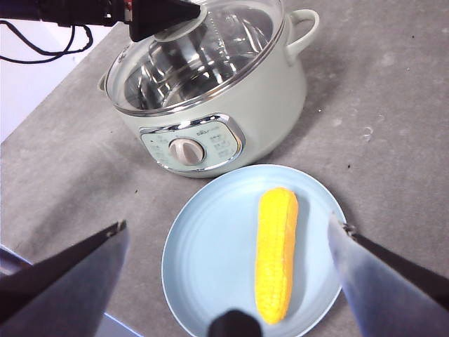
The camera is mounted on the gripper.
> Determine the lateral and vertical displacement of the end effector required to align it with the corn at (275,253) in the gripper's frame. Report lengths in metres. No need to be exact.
right: 0.04m, then down: 0.11m
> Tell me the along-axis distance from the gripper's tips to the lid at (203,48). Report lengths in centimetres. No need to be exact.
about 41cm
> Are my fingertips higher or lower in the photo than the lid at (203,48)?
lower
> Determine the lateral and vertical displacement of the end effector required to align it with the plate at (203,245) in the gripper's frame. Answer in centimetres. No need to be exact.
left: 3cm, then down: 15cm
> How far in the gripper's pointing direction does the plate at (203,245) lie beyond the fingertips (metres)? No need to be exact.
about 0.20m
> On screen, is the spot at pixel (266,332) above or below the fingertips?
below
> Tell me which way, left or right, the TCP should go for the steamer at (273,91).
right
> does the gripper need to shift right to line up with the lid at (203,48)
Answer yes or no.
no
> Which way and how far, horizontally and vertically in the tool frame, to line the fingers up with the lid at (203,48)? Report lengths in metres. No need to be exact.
left: 0.04m, then up: 0.07m
